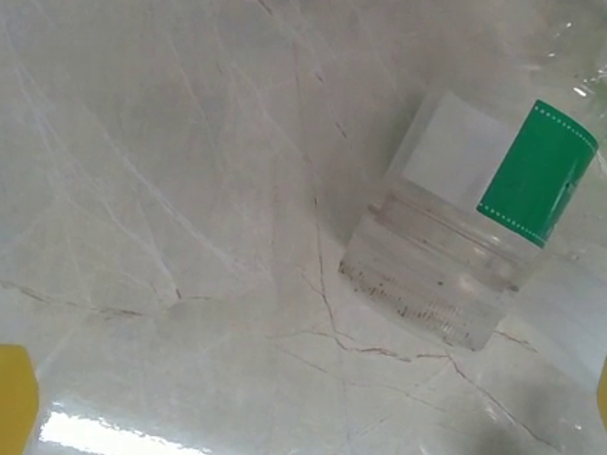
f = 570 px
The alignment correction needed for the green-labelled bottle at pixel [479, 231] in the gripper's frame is 1.4in to the right and 0.3in up.
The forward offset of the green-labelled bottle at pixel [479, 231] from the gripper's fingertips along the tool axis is 1.3in.
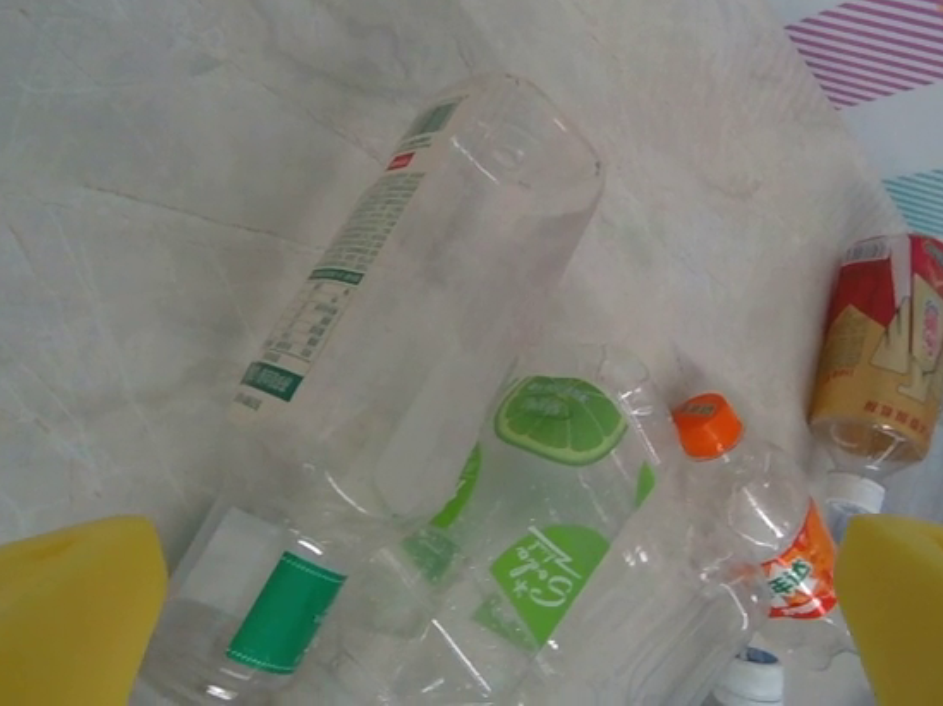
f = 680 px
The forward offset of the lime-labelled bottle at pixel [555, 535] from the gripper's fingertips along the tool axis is 3.5in.
